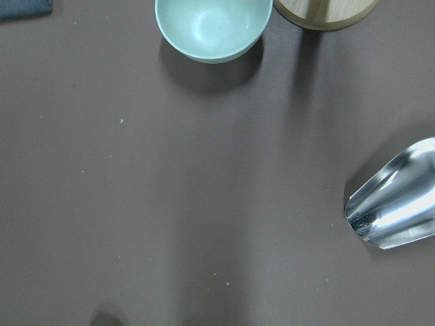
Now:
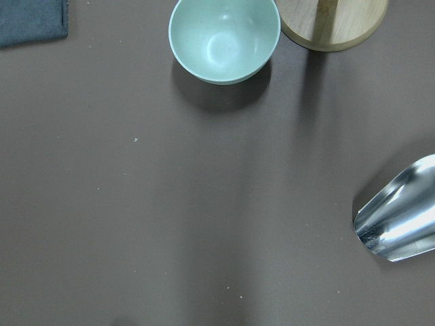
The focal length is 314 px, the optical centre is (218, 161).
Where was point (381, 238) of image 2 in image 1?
[373, 225]
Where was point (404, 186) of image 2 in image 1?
[398, 171]
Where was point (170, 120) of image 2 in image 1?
[158, 101]
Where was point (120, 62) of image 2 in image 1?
[106, 39]
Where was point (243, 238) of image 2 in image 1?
[231, 224]
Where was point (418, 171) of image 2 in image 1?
[413, 156]
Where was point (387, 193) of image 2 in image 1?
[380, 178]
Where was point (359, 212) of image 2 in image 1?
[350, 197]
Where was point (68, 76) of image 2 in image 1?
[52, 54]
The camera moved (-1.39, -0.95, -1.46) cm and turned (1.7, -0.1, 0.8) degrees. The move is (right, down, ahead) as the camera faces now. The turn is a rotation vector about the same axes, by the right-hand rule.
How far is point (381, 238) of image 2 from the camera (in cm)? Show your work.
Match in image 1: (373, 225)
Lens distortion: small
With the camera's turn undone = (373, 225) rotated by (-1.7, 0.1, -0.8) degrees = (376, 233)
Disparity in x = 376 - 381 = -5 px, too small to triangulate
Depth: about 37.2 cm
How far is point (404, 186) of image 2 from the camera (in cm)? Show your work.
Match in image 1: (398, 171)
Lens distortion: small
With the camera's turn undone = (398, 171) rotated by (-1.7, 0.1, -0.8) degrees = (399, 178)
Disparity in y = 178 - 186 = -8 px, too small to triangulate
Depth: about 36.6 cm
